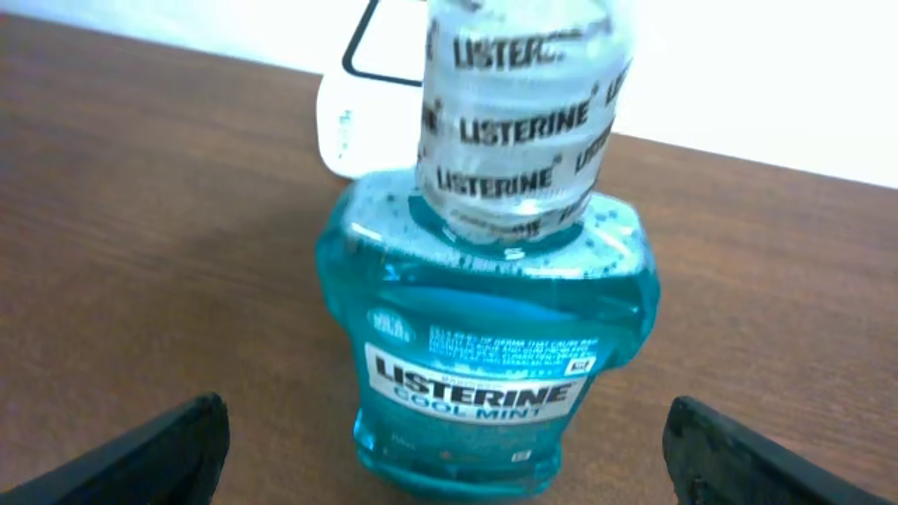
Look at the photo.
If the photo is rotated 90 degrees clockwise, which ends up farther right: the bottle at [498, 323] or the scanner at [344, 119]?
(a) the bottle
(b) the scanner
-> (b)
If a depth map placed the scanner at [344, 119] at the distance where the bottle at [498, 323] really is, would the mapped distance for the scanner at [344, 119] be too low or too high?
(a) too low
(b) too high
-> (a)
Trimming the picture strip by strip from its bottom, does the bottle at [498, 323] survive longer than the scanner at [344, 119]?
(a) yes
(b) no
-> (b)
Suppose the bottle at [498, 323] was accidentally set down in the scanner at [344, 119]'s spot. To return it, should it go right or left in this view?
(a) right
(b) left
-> (a)
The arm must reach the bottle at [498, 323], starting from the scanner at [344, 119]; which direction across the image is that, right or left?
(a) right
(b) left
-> (a)
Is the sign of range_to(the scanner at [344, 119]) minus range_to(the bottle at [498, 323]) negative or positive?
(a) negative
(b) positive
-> (b)
